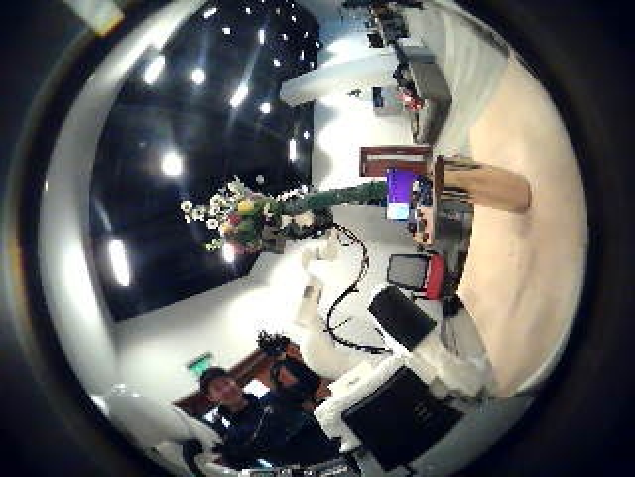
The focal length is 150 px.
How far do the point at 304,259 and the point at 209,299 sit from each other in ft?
8.486

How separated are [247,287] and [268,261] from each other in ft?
2.614

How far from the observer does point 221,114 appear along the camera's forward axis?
1966mm

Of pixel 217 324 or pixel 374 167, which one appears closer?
pixel 217 324

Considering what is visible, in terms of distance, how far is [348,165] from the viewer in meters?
4.157

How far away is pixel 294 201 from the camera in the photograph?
0.411m

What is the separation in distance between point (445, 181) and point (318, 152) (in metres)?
4.946

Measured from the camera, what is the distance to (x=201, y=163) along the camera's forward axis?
1989 mm

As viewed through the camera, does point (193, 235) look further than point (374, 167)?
No

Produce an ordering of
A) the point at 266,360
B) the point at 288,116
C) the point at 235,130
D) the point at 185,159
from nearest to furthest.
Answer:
the point at 266,360
the point at 185,159
the point at 235,130
the point at 288,116

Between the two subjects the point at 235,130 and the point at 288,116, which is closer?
the point at 235,130

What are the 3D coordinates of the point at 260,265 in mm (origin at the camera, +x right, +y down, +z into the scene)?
(-1220, 702, 3352)

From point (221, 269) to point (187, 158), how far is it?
2.136 metres

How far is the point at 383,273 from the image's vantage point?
7.319 ft

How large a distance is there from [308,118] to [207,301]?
18.465 ft

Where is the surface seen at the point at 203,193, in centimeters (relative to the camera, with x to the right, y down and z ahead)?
(-187.3, -70.0, 215.6)

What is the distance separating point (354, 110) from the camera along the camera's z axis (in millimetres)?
3634

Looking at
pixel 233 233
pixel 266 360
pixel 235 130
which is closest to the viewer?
pixel 233 233

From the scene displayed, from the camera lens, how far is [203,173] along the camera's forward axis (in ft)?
6.793

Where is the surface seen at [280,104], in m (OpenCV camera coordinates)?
(-0.859, -3.412, 3.099)

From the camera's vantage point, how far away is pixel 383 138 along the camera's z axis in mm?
3490

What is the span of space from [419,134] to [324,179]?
9.720 ft

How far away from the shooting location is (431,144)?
8.746 ft
